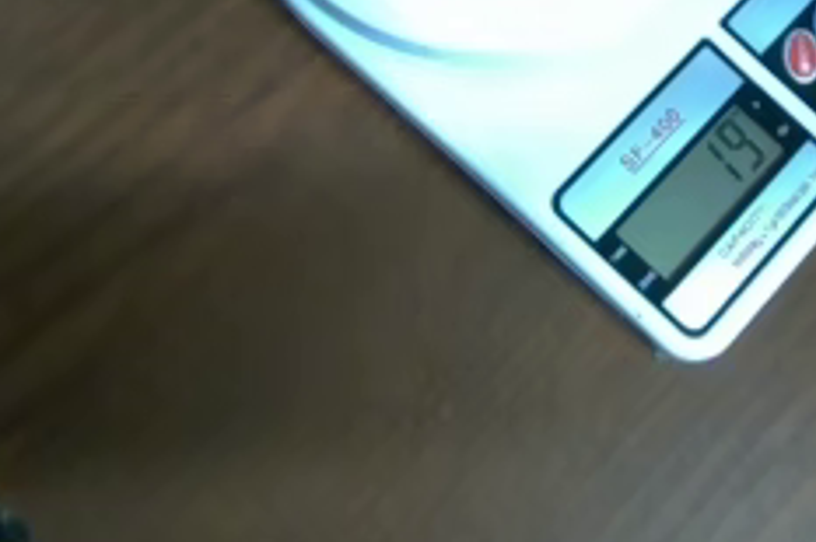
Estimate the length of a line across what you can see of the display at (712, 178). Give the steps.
Physical span ~ 5.0 cm
Opposite edges: (639, 258), (758, 129)
Apparent span = sqrt((758 - 639)**2 + (258 - 129)**2) = 176 px
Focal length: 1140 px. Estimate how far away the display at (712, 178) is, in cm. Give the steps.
Distance from the camera = focal length * physical span / apparent span = 1140 * 5.0 / 176 = 32.4 cm
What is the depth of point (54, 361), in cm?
30.9
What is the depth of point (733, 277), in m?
0.31
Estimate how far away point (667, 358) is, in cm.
31.6
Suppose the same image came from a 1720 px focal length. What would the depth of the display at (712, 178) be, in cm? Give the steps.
Distance from the camera = focal length * physical span / apparent span = 1720 * 5.0 / 176 = 48.9 cm
